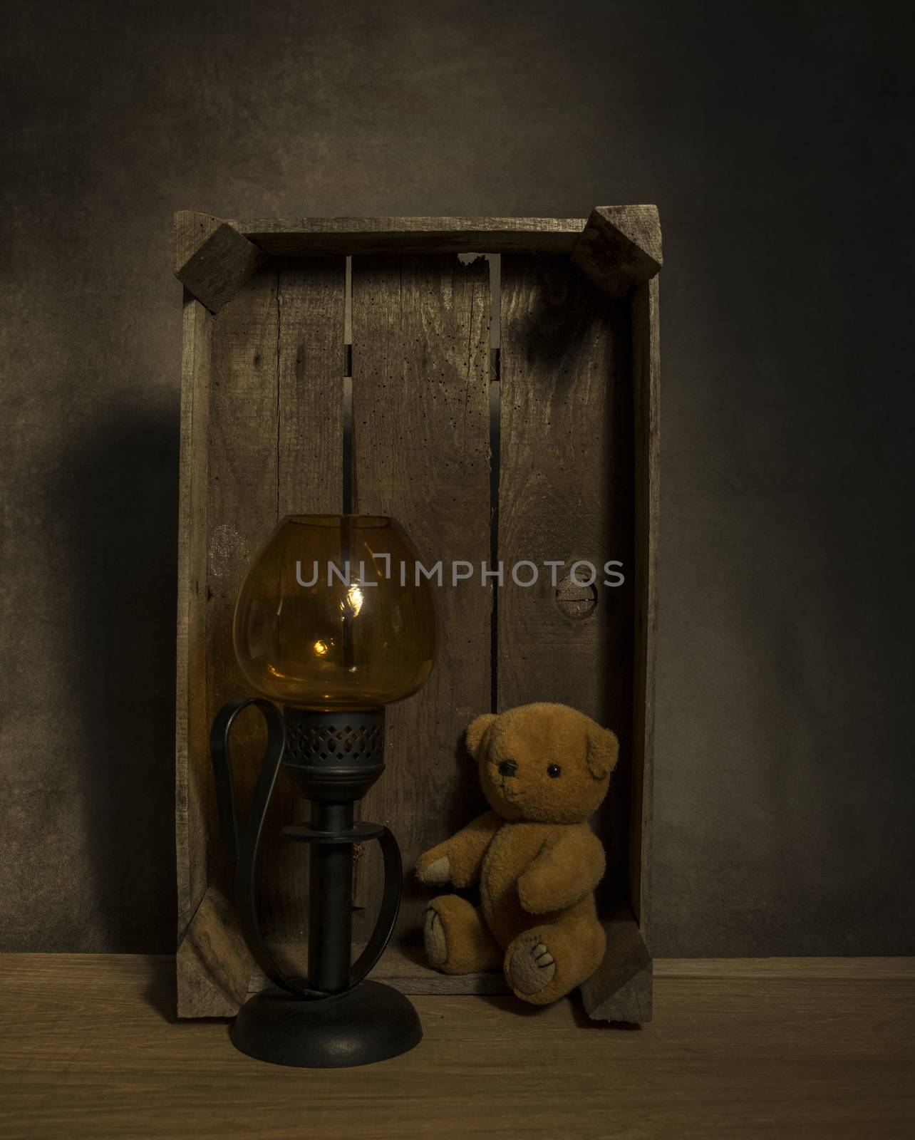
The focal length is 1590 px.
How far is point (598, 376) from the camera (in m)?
1.03
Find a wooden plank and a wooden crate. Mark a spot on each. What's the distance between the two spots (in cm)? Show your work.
Wooden plank: at (239, 529), depth: about 102.6 cm
Wooden crate: at (455, 497), depth: about 103.1 cm
Offset in the image plane: about 14.2 cm
Depth offset = 103.1 - 102.6 = 0.5 cm
Total distance = sqrt(offset in the image plane^2 + depth offset^2) = sqrt(14.2^2 + 0.5^2) = 14.2 cm
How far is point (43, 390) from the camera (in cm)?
111.2
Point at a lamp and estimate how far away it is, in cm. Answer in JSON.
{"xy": [333, 752], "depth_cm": 91.2}
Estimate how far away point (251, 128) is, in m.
1.12
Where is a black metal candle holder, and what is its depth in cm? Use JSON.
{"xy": [330, 835], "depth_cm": 91.4}
